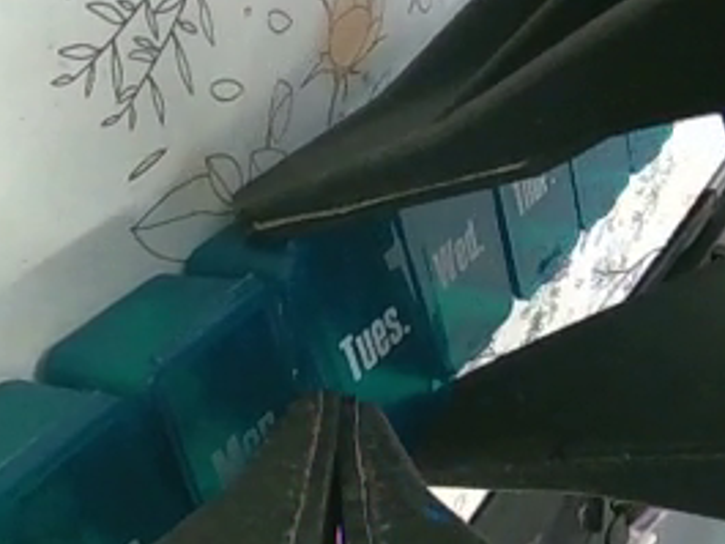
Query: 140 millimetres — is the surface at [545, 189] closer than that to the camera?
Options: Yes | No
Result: No
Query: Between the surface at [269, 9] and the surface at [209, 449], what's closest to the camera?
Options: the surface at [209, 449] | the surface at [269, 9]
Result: the surface at [209, 449]
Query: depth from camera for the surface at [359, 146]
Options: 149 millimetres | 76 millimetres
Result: 149 millimetres
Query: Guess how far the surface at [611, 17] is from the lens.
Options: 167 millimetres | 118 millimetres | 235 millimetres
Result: 118 millimetres
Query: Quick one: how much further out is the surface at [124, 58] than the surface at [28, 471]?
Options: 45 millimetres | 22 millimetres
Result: 22 millimetres
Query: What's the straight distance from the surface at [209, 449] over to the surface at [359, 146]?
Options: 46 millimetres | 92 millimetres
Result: 46 millimetres
